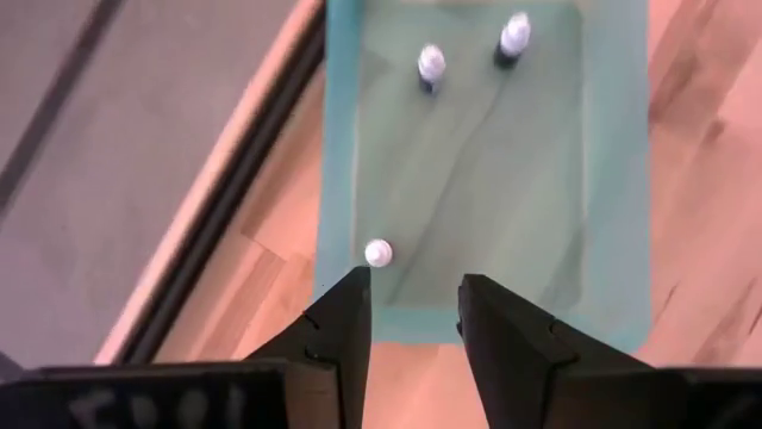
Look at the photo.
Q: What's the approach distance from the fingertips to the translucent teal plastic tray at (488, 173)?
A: around 18.3 cm
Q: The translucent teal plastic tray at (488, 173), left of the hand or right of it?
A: right
